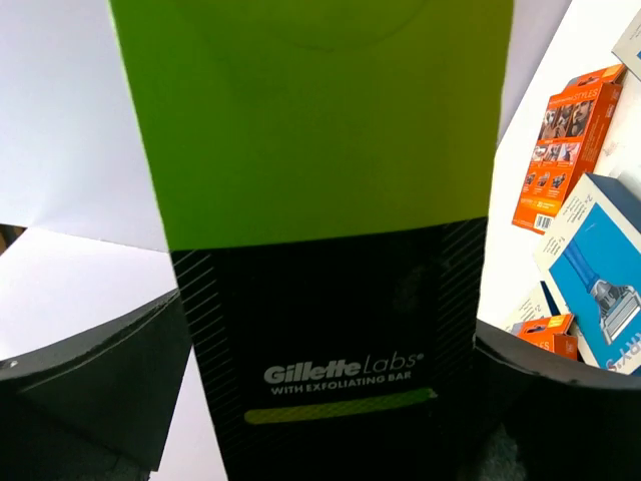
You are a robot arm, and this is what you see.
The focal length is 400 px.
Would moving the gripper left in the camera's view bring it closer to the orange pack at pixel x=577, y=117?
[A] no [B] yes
A
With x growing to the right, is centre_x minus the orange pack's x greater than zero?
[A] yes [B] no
B
